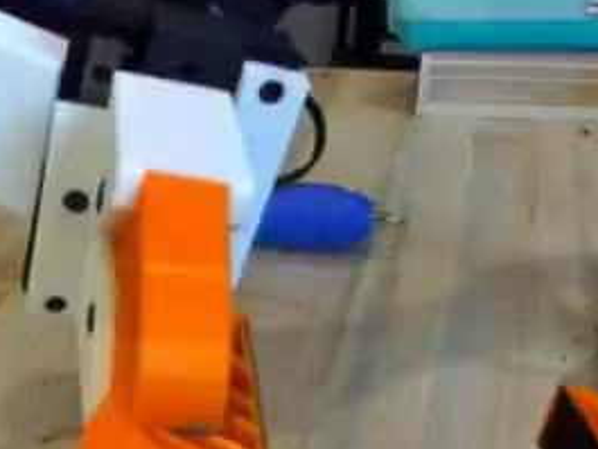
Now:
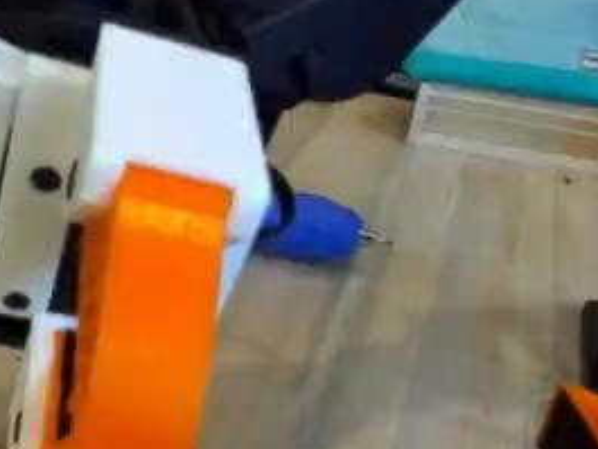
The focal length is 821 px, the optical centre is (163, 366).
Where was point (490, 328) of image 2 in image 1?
[516, 295]
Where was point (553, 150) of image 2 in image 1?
[568, 102]
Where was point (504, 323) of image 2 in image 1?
[530, 288]
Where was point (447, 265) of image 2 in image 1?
[467, 235]
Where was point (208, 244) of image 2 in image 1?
moved
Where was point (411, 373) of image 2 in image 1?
[438, 351]
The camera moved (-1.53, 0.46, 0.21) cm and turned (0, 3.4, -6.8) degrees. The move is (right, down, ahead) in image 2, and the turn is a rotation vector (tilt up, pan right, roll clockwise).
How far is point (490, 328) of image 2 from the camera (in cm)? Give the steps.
Same point in image 1: (516, 295)
Lens distortion: small
Without the rotation = (516, 295) rotated by (0, -3.4, 6.8) degrees = (465, 335)
Disparity in x = 465 - 490 = -25 px
Pixels from centre = 465 - 163 = 302 px
Depth = (focal length × move right - pixels from centre × move ahead) / disparity = (821 × (-1.53) - 302 × 0.21) / (-25) = (-1256.13 - 63.42) / (-25) = -1319.55 / (-25) = 52.8 cm
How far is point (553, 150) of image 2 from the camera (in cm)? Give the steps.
Same point in image 1: (568, 102)
Lens distortion: small
Without the rotation = (568, 102) rotated by (0, -3.4, 6.8) degrees = (536, 155)
Disparity in x = 536 - 553 = -17 px
Pixels from centre = 536 - 163 = 373 px
Depth = (focal length × move right - pixels from centre × move ahead) / disparity = (821 × (-1.53) - 373 × 0.21) / (-17) = (-1256.13 - 78.33) / (-17) = -1334.46 / (-17) = 78.5 cm
